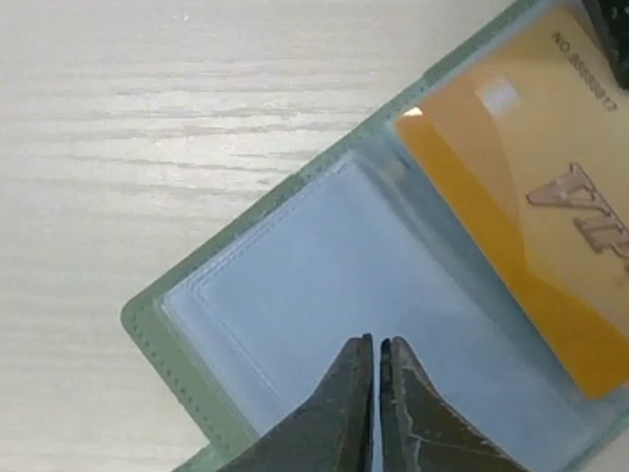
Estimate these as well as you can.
[INFO] the gold VIP card seen at 592,240 camera depth: 6.9 inches
[INFO] distance from camera to pixel 546,179: 7.0 inches
[INFO] depth to pixel 302,311: 7.4 inches
[INFO] pixel 353,143 depth estimate: 7.7 inches
